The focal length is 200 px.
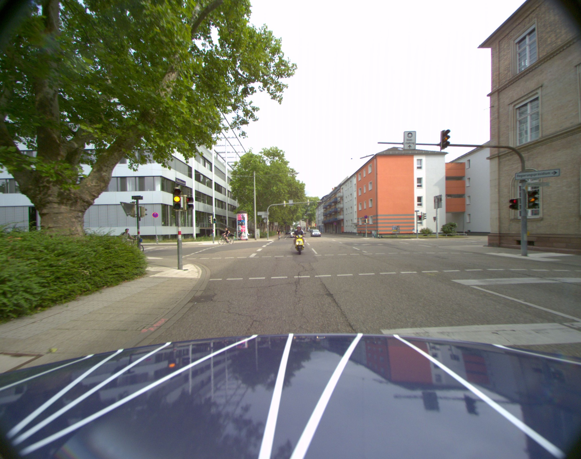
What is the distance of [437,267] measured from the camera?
766cm

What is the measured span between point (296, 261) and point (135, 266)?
6384 mm

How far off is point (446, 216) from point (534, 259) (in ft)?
78.2

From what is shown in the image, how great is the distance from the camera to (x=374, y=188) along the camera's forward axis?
3136cm

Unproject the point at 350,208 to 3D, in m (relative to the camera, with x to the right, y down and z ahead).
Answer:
(12.81, -5.13, 44.51)

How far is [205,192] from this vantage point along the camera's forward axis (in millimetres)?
41230

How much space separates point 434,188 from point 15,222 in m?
58.9

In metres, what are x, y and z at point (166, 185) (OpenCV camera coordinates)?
(-21.84, -8.07, 35.63)

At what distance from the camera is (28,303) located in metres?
3.57

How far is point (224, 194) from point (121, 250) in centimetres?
5006

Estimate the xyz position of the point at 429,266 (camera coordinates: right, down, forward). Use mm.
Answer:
(5310, 1338, 7837)

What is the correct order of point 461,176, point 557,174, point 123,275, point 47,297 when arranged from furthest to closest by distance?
point 461,176 → point 557,174 → point 123,275 → point 47,297

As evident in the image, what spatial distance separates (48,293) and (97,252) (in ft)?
4.58

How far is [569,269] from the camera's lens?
7370 mm

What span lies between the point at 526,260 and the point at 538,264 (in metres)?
0.76

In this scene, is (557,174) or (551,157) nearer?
(557,174)

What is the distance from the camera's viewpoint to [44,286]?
12.8 ft

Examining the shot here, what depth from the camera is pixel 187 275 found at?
7.73m

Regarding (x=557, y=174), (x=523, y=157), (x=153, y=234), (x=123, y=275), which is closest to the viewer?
(x=123, y=275)

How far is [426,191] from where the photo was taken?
30028 mm

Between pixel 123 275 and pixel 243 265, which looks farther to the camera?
pixel 243 265

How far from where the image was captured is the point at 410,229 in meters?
30.2

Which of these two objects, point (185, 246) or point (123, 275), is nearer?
point (123, 275)
